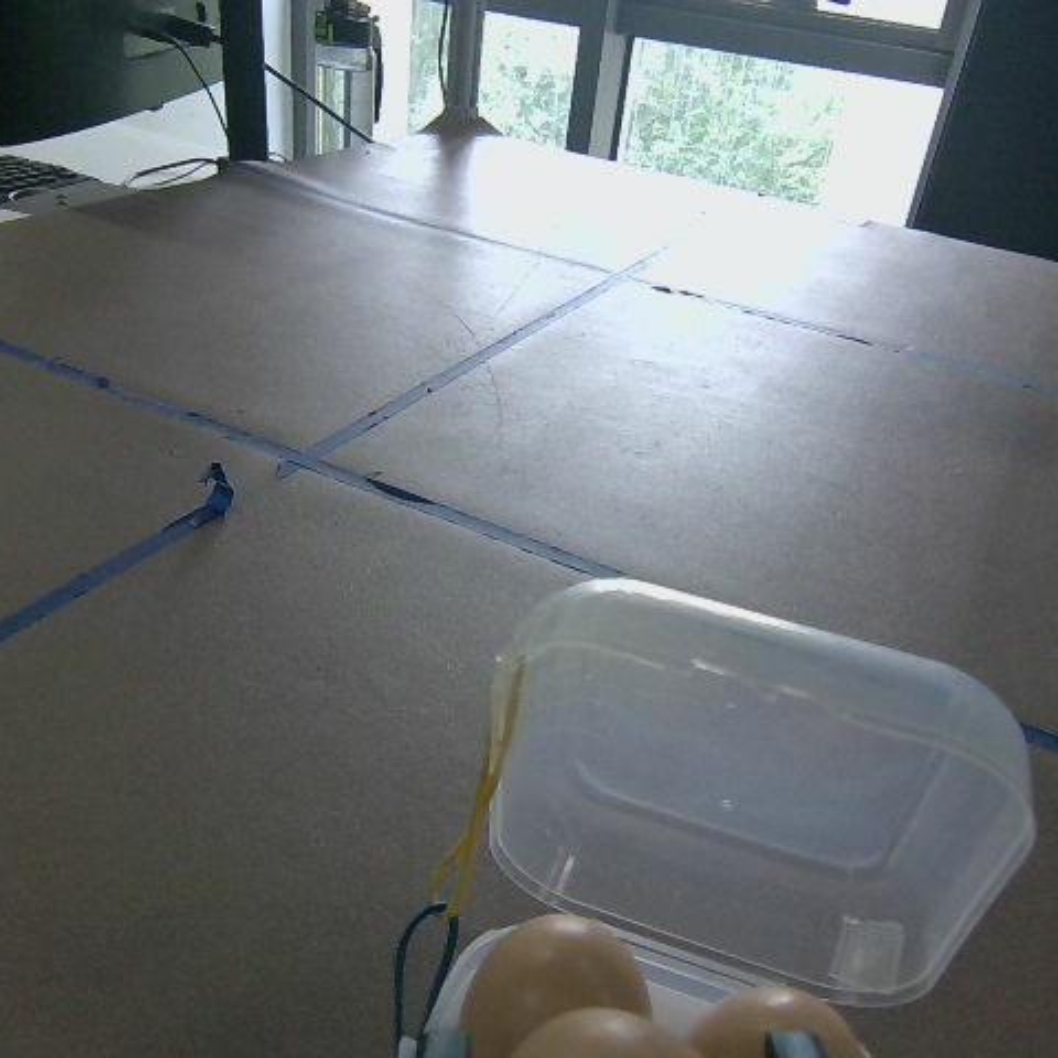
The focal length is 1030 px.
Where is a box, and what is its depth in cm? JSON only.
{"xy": [783, 803], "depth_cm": 22.5}
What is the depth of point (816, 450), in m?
0.593
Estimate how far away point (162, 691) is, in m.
0.359
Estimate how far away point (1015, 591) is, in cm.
48.3
